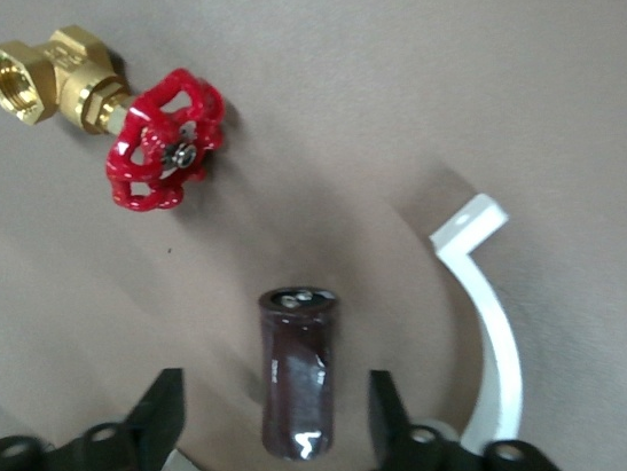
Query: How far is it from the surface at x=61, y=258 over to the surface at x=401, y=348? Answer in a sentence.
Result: My estimate is 15.3 centimetres.
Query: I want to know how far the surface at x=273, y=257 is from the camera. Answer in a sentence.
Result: It's 18.3 centimetres away.
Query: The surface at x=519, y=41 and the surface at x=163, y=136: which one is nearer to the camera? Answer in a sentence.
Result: That's the surface at x=163, y=136.
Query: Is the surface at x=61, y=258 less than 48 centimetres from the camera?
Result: yes
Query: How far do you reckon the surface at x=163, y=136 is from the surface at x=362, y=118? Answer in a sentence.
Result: My estimate is 7.5 centimetres.
